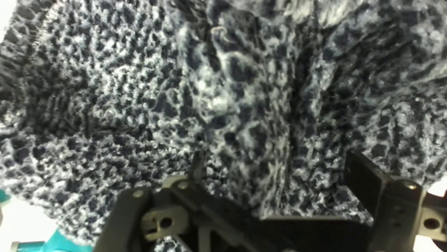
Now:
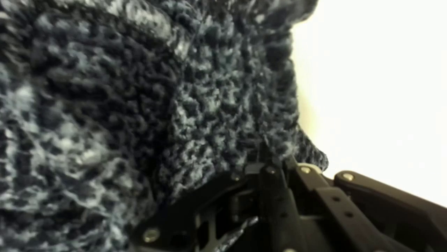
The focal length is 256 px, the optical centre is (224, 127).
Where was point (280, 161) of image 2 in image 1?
on the gripper
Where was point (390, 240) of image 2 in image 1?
on the gripper
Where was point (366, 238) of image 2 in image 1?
on the gripper
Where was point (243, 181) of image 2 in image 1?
on the gripper
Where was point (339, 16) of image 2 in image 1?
out of view
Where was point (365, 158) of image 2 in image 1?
out of view
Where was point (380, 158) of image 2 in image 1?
out of view
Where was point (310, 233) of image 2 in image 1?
on the gripper
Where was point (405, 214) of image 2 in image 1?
on the gripper
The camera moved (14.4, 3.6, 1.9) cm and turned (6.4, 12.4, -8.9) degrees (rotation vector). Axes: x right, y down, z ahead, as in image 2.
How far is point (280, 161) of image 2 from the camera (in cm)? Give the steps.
Same point in image 1: it moves with the camera, so can't triangulate
Depth by eye ~ 13.6 cm
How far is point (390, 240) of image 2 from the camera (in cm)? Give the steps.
Same point in image 1: it moves with the camera, so can't triangulate
Depth by eye ~ 7.5 cm
